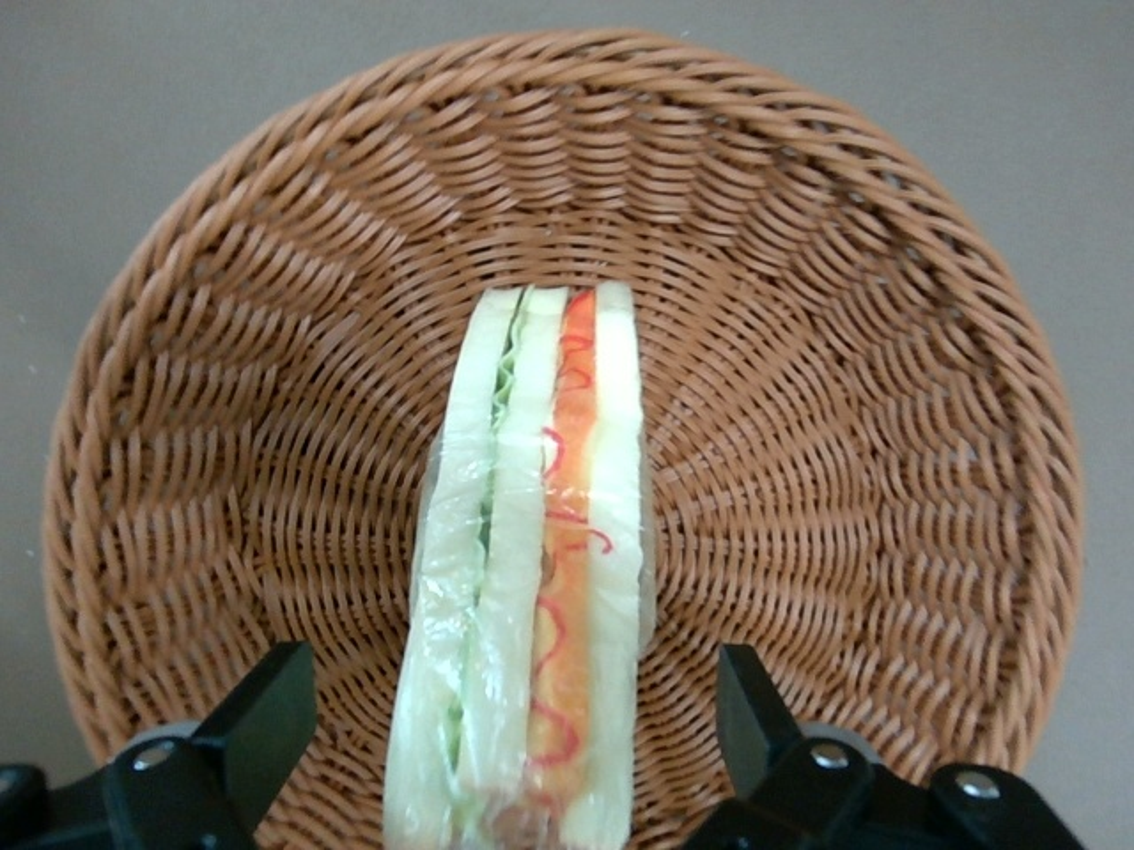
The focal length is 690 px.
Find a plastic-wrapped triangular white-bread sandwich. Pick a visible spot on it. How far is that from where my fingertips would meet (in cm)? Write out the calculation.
Where the fingertips would meet: at (520, 654), depth ≈ 16.3 cm
Plastic-wrapped triangular white-bread sandwich: at (532, 585), depth ≈ 14.6 cm
Forward = object depth - fingertip depth = 14.6 - 16.3 = -1.7 cm
Right of the fingertips ≈ 0.4 cm
Down from the fingertips ≈ -2.0 cm
Distance = √(forward² + right² + down²) = √((-1.7)² + 0.4² + (-2.0)²) = 2.7 cm
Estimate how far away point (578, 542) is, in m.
0.15
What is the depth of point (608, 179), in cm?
21.3
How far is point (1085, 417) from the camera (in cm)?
25.1
